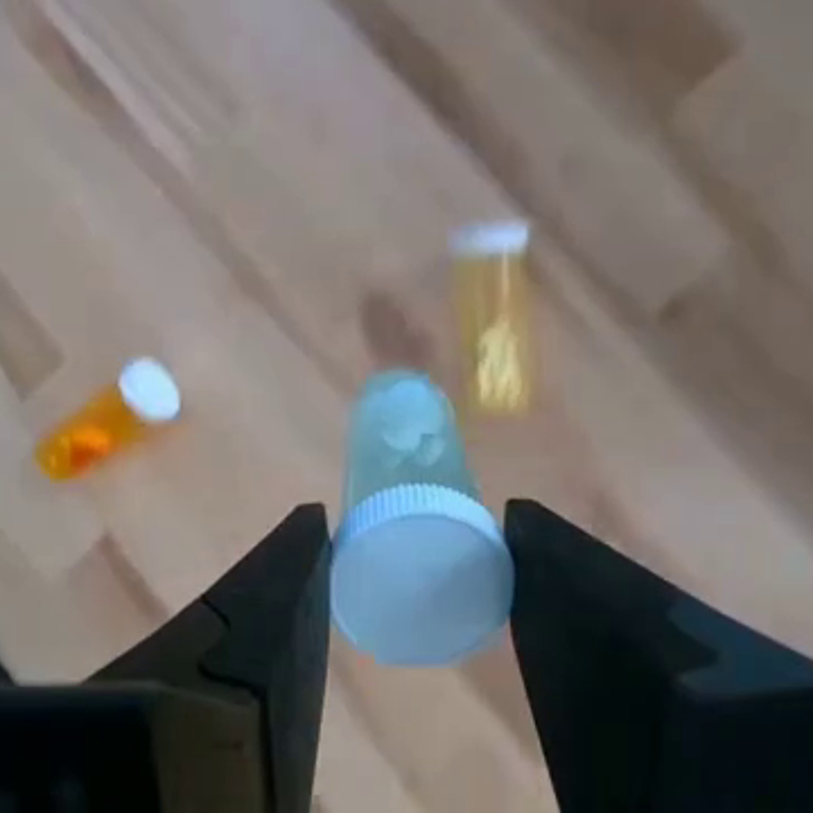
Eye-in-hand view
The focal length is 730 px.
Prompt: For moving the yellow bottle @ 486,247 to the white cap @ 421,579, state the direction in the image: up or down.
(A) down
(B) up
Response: A

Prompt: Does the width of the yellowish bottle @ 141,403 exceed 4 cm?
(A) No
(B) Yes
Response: A

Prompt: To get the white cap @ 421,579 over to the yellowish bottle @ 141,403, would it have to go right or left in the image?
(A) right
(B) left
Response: B

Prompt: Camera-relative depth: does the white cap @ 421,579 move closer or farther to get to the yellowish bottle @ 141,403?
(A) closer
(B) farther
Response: B

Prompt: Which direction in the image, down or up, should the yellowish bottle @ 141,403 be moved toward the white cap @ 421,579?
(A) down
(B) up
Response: A

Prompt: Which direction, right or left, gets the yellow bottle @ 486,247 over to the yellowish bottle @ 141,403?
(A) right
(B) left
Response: B

